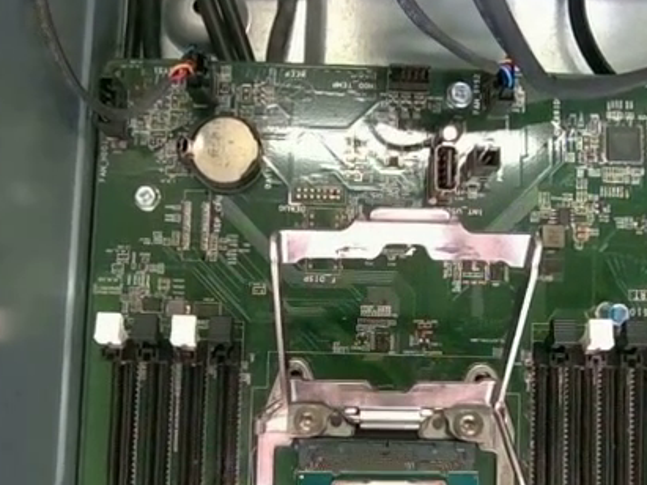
1. How far is the spot at pixel (73, 92) located from the board at (243, 303)? Roughly is fine.
Approximately 8 cm
2. I'd like the distance from the camera to the board at (243, 303). Roughly is fine.
Approximately 19 cm
3. Compare the depth of the spot at pixel (73, 92) and the socket at (388, 463). Which is farther?
The spot at pixel (73, 92)
4. Let me know the depth of the spot at pixel (244, 481). Roughly is fine.
Approximately 18 cm
5. The spot at pixel (90, 81) is how far from the camera? Roughly is fine.
Approximately 19 cm
6. Between the socket at (388, 463) and the spot at pixel (400, 408), what's the distance? Roughly is fine.
Approximately 2 cm
7. How much is the distance from the spot at pixel (595, 77) to the spot at pixel (244, 481)? Roughly is fine.
Approximately 16 cm
